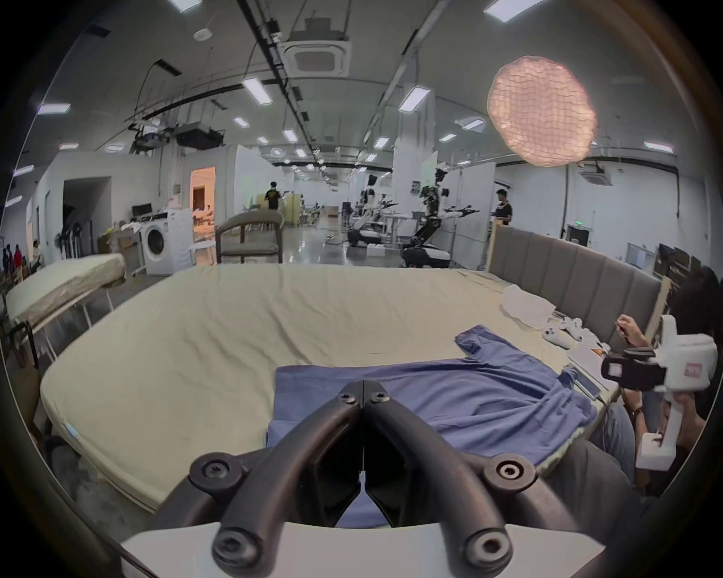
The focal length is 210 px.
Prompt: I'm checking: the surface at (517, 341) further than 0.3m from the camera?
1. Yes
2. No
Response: 1.

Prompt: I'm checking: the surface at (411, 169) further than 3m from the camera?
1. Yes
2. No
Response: 1.

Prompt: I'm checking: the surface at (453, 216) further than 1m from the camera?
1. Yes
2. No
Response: 1.

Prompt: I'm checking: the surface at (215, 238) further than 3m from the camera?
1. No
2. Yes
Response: 1.

